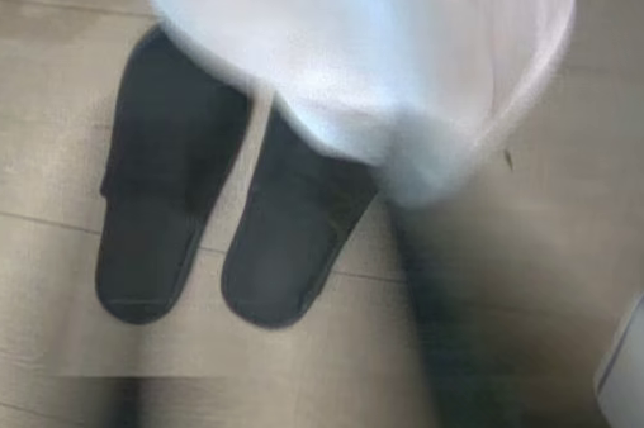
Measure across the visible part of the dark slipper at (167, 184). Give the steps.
Real size ~ 10.5 cm
Edge pixels: (108, 161), (214, 203)
Size in the image = sqrt((214 - 108)**2 + (203 - 161)**2) = 114 px
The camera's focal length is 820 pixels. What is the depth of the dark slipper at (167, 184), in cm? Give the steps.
Depth = focal length * real size / size in the image = 820 * 10.5 / 114 = 75.5 cm
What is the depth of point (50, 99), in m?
0.771
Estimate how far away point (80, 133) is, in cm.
77.1
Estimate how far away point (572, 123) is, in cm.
67.9
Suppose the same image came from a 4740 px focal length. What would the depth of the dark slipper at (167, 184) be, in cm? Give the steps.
Depth = focal length * real size / size in the image = 4740 * 10.5 / 114 = 436.6 cm
